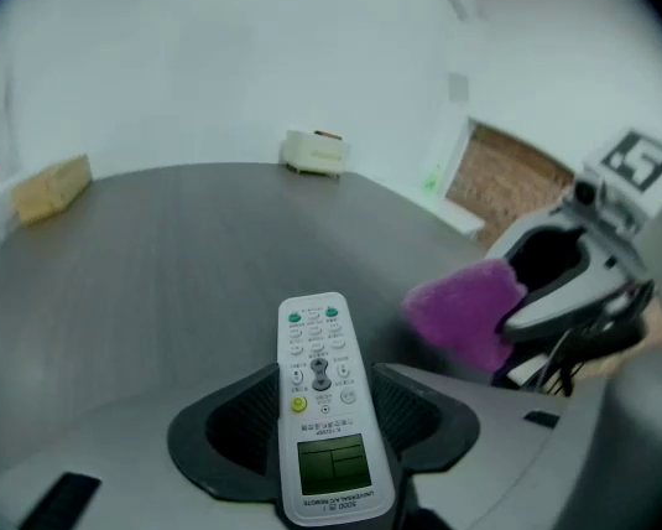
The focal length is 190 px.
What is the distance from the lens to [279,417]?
70 millimetres

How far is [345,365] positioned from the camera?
90 millimetres

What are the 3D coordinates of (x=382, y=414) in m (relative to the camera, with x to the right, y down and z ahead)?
(0.026, 0.072, 0.073)

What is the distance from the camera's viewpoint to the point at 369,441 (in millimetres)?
64

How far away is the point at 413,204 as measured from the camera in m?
0.688

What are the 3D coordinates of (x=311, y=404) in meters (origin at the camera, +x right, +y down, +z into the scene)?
(-0.009, 0.066, 0.075)

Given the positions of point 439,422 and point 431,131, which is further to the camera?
point 431,131

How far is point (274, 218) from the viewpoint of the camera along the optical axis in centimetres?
27.3

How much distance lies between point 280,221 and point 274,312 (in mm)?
170

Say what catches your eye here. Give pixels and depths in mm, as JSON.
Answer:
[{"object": "remote control", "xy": [314, 358], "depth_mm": 92}]

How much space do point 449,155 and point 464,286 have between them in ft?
5.292

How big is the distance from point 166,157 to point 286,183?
0.387m

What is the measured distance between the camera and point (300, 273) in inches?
7.43

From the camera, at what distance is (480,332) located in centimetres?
10.0

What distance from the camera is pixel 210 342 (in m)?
0.104

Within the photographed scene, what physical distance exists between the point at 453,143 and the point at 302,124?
1.210 m

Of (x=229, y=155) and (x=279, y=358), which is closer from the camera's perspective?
(x=279, y=358)
